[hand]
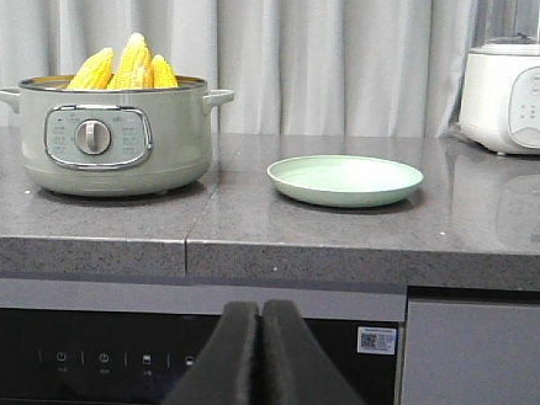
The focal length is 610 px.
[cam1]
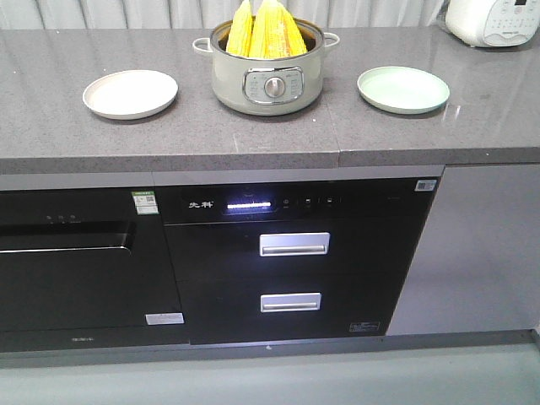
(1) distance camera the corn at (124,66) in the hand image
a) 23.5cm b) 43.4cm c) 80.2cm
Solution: c
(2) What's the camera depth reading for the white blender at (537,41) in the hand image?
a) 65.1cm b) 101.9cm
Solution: b
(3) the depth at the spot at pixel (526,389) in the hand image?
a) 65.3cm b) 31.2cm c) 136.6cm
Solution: a
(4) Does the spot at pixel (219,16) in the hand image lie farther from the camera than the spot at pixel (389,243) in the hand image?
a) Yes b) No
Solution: a
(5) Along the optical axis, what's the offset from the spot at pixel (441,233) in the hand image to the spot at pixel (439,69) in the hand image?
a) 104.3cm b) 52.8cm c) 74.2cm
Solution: b
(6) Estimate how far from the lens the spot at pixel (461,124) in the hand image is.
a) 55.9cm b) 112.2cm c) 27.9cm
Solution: b
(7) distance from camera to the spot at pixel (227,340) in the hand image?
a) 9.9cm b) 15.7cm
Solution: a
